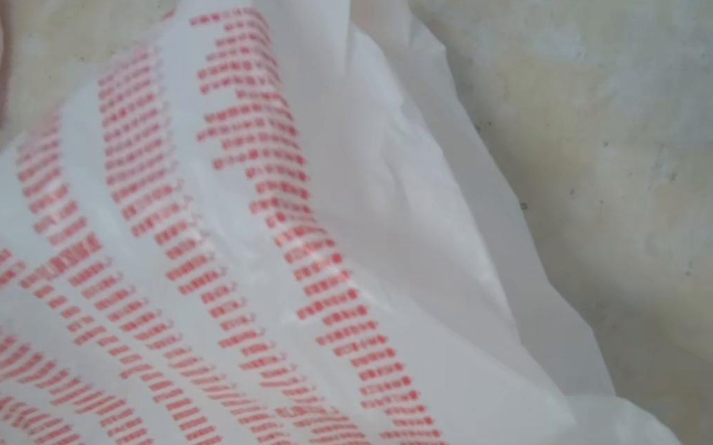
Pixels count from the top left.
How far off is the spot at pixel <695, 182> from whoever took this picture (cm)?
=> 14.4
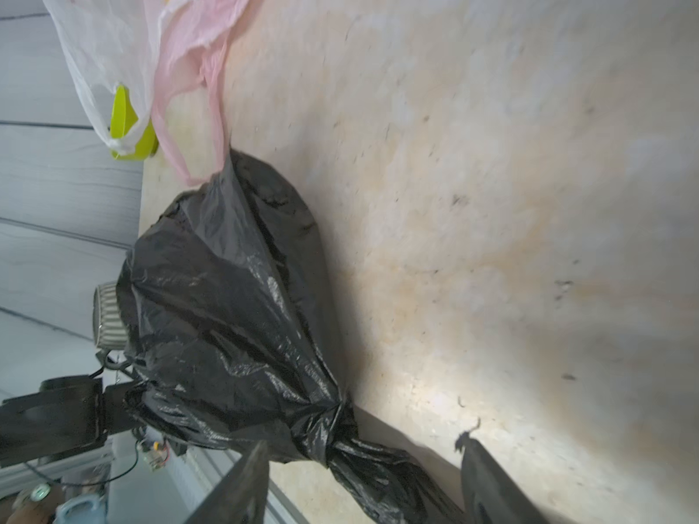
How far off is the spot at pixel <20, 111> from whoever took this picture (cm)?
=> 50.8
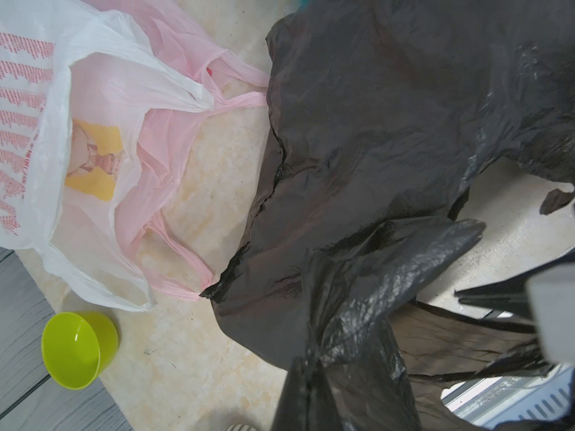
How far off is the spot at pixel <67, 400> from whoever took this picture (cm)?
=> 39.3
